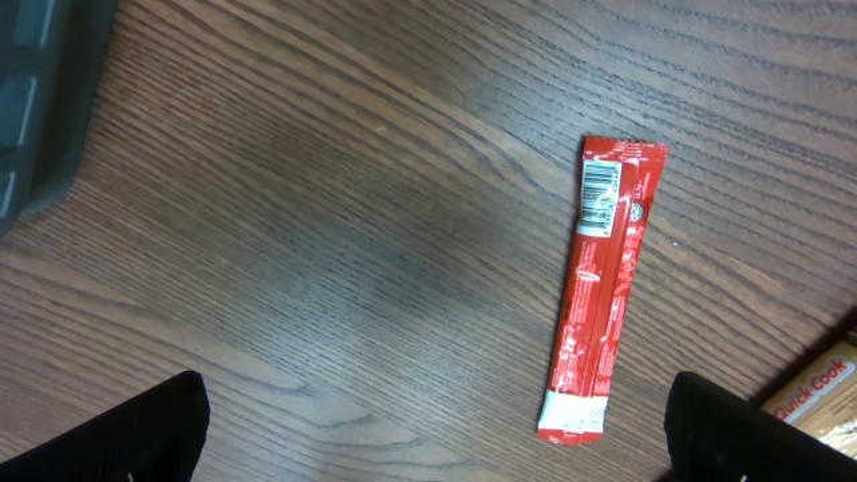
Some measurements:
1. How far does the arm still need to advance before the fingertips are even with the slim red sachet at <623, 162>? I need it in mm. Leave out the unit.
113
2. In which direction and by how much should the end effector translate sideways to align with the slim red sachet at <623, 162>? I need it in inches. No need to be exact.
3 to the right
